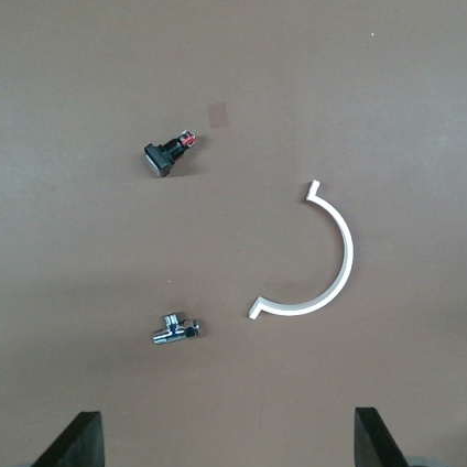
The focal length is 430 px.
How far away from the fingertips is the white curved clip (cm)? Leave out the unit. 39
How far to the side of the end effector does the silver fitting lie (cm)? left: 10
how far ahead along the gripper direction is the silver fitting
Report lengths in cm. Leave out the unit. 40
